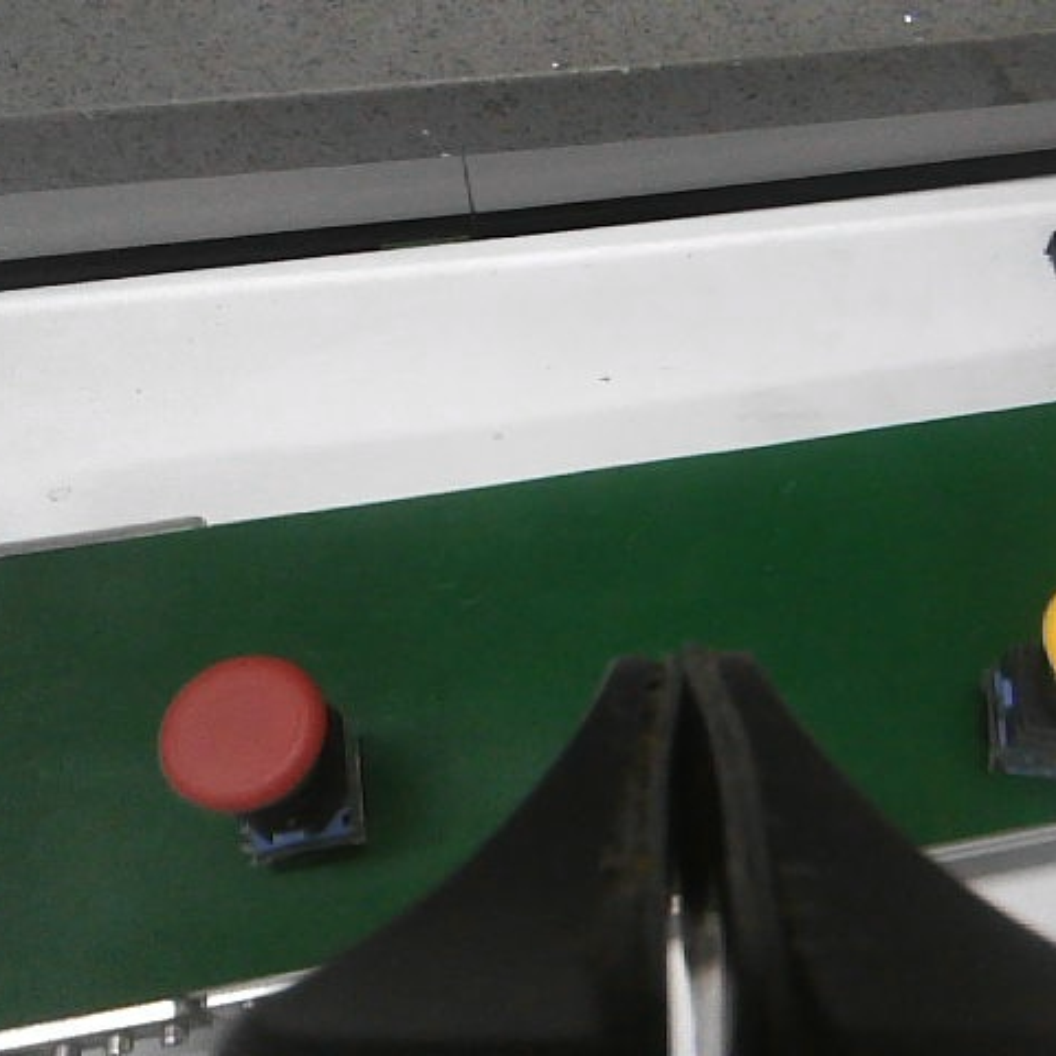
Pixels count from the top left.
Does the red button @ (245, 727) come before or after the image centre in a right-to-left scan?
after

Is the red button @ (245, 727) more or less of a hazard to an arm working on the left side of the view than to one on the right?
more

